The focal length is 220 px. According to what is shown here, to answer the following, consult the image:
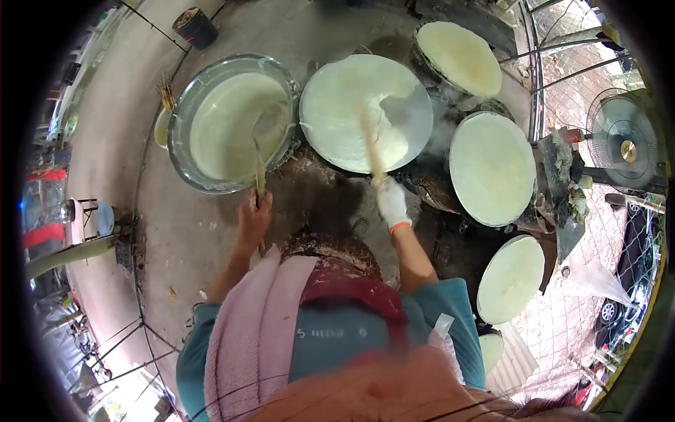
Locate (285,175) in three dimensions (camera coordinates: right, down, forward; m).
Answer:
(-0.421, -0.304, 1.272)

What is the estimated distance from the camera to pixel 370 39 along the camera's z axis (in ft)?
3.806

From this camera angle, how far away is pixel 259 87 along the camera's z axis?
0.643m

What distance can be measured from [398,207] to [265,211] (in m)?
0.294

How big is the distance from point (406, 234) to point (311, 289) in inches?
10.68

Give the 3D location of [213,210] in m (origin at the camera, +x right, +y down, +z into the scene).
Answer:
(-0.980, -0.099, 1.281)

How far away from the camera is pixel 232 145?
2.319 ft

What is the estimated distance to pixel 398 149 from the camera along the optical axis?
553 mm

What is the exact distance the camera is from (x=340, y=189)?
1.314 m

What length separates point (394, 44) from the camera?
46.35 inches

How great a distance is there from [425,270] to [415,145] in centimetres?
34.7

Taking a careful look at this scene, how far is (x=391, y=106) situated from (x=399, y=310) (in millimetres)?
524

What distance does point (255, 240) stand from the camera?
0.379m

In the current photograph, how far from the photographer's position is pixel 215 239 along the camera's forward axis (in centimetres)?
131.9

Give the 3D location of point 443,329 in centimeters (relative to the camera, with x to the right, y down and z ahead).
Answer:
(11.0, 12.9, 22.8)

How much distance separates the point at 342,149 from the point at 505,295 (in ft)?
2.637

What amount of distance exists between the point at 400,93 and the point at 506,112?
0.938m

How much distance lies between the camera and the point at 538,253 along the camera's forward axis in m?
0.623
